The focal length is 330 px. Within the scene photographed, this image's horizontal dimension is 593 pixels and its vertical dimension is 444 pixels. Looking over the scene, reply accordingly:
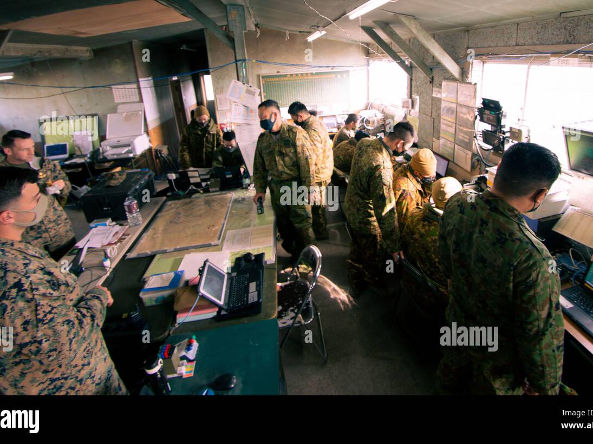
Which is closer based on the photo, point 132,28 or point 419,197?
point 419,197

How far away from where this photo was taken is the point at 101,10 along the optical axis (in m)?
2.99

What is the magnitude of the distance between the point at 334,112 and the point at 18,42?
17.8ft

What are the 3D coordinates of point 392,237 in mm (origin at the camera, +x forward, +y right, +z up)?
(2591, 764, -125)

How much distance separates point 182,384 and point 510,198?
1668 millimetres

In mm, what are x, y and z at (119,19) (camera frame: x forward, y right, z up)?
(3605, -1876, 2158)

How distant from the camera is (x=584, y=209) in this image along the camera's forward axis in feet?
7.07

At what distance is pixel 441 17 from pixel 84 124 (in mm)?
6438

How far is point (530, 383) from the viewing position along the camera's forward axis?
55.0 inches

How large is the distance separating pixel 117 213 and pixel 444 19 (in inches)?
135

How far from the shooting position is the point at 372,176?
2.57 metres

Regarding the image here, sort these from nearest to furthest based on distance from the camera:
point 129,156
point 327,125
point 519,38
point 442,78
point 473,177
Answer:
point 519,38, point 473,177, point 442,78, point 129,156, point 327,125

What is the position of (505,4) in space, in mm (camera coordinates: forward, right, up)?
(2011, 1300, 1352)

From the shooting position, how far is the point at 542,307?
1.27 m

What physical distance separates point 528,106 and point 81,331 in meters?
3.75

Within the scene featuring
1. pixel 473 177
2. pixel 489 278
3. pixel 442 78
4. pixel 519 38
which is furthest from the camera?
pixel 442 78

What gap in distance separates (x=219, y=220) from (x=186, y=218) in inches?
13.4

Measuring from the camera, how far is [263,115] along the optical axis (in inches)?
127

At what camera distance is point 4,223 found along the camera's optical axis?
56.7 inches

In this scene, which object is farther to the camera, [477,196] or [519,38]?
[519,38]

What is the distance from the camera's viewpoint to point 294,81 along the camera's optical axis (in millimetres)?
7109

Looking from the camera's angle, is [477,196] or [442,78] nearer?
[477,196]

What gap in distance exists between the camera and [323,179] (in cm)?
401
